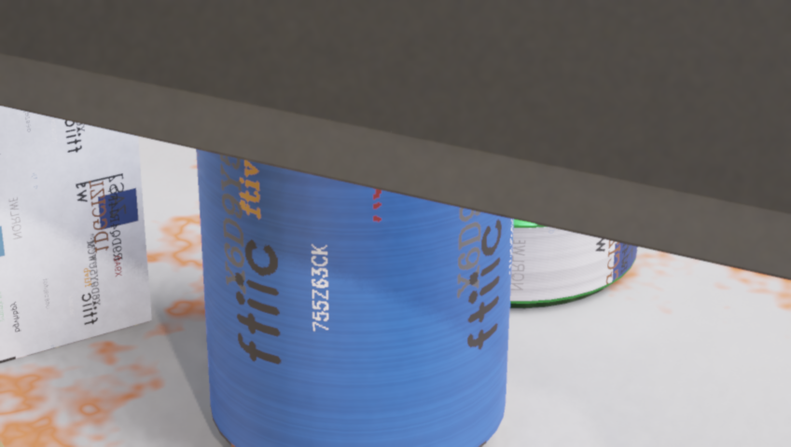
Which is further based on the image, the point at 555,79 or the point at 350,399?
the point at 350,399

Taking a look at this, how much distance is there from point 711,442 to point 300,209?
138mm

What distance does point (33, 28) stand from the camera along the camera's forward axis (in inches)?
11.30

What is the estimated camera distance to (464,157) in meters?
0.255

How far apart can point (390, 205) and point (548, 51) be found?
120 millimetres

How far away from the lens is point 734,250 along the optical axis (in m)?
0.238

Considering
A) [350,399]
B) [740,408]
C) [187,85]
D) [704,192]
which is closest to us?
[704,192]

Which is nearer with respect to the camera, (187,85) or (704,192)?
(704,192)

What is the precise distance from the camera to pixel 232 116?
27.4 centimetres

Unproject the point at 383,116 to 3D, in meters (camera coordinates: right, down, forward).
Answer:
(-0.002, -0.018, 0.258)

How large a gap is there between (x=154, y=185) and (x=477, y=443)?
210mm

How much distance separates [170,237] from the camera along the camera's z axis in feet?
1.726

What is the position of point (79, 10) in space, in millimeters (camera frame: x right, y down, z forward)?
(-58, -39, 280)

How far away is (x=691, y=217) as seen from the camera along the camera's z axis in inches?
9.43

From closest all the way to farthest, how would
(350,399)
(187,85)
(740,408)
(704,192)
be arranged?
(704,192) → (187,85) → (350,399) → (740,408)

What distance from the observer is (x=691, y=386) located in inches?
17.37

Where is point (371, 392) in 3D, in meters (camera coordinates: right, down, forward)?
(-0.006, 0.041, 0.376)

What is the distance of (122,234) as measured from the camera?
17.91 inches

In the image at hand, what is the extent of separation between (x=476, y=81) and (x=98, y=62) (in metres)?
0.077

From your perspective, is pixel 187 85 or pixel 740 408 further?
pixel 740 408

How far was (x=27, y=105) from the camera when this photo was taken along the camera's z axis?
0.972 feet

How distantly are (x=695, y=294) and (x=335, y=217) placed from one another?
176 millimetres
